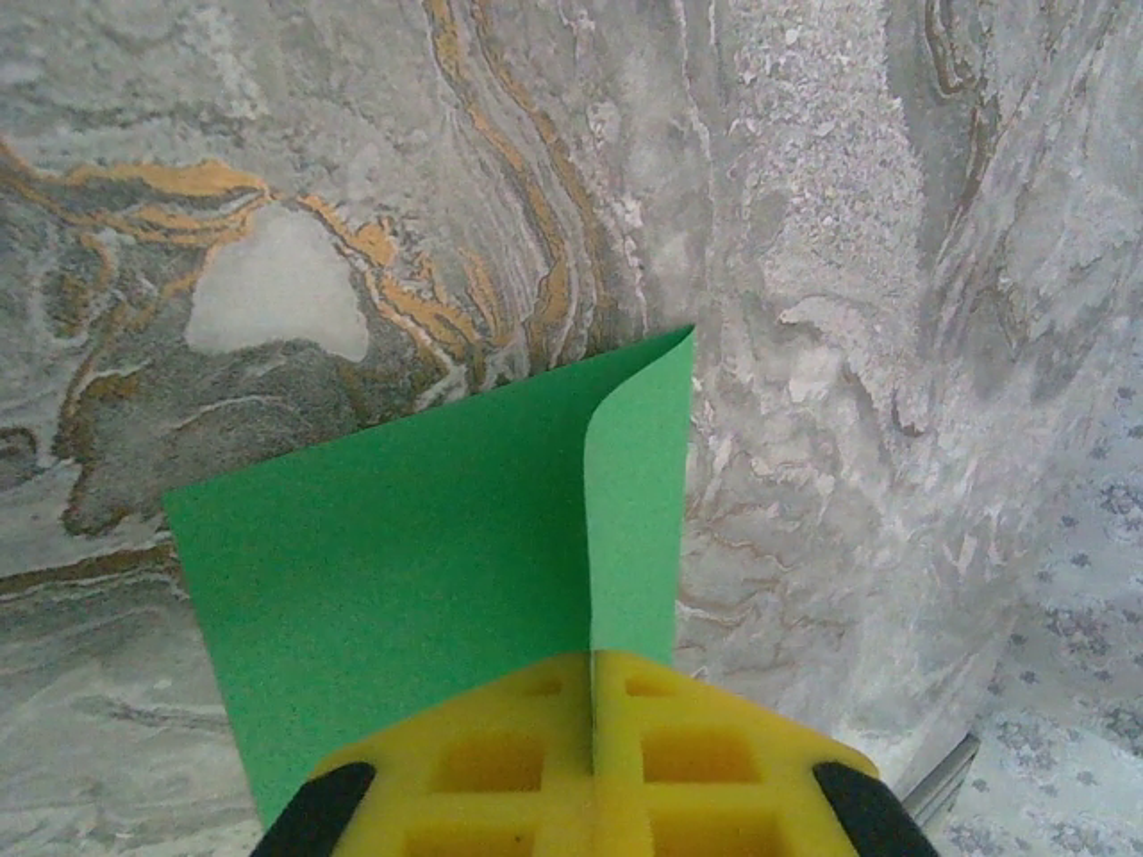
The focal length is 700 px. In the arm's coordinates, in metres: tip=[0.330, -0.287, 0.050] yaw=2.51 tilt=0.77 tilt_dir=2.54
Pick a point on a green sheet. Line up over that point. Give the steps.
Green sheet: at (399, 563)
Where the gripper would land: (458, 590)
Error right in the picture ~ -0.009 m
Error up in the picture ~ 0.009 m
Picture right, in the arm's axes = (cos(yaw), sin(yaw)) = (cos(2.51), sin(2.51)) = (-0.807, 0.590)
Picture up, in the arm's axes = (-sin(yaw), cos(yaw)) = (-0.590, -0.807)
Move = error right * picture right + error up * picture up = -0.009 * (-0.807, 0.590) + 0.009 * (-0.590, -0.807) = (0.002, -0.013) m
Goal = tip + move = (0.330, -0.287) + (0.002, -0.013) = (0.332, -0.300) m
Length of the move = sqrt(0.002**2 + (-0.013)**2) = 0.013 m
Already lined up (within 0.02 m)? 0.013 < 0.02, so yes
